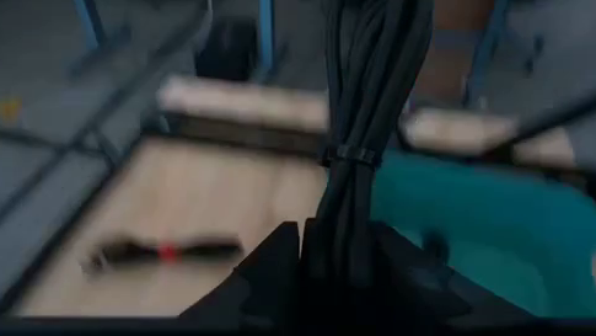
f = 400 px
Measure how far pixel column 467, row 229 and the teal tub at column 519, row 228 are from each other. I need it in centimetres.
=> 6.2 cm.
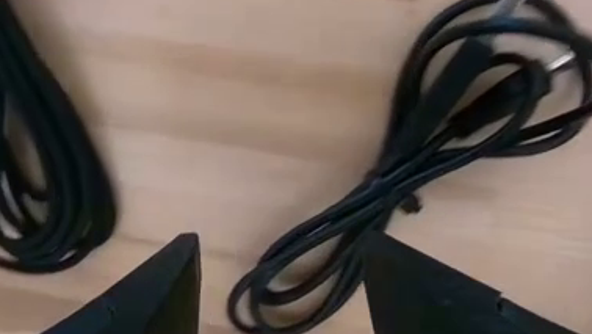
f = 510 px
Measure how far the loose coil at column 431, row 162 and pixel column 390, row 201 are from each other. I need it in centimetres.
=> 1.6 cm.
